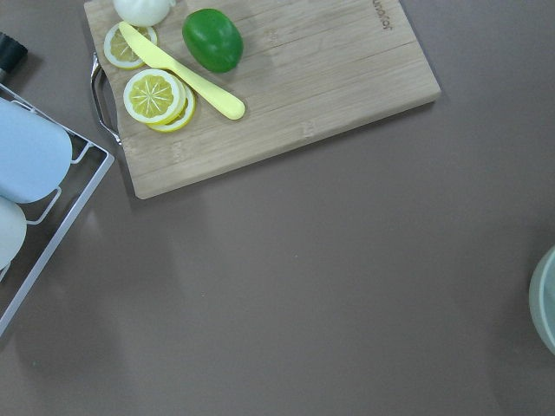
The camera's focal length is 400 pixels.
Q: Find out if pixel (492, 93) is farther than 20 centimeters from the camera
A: yes
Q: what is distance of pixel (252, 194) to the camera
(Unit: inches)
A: 16.3 inches
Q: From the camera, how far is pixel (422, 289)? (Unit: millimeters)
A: 389 millimeters
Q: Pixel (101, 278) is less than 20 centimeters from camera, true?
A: no
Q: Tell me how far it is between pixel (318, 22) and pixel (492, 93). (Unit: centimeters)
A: 19.9 centimeters
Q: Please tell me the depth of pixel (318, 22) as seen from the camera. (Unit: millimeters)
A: 435 millimeters
